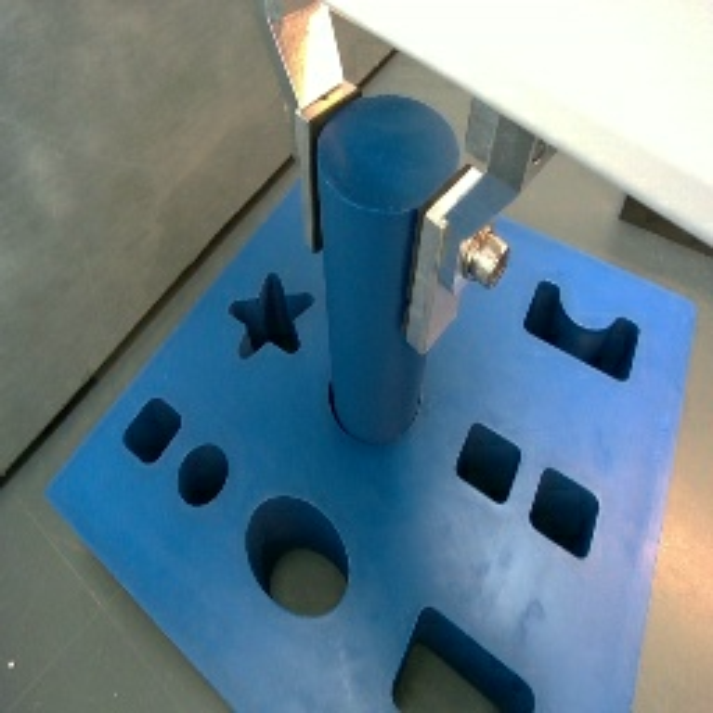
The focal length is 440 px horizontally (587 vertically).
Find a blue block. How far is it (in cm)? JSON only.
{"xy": [511, 533], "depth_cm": 17.2}
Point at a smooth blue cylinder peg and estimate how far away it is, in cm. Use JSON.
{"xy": [380, 160], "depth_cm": 12.3}
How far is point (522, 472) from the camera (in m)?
0.183
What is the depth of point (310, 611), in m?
0.210
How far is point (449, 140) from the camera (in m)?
0.127
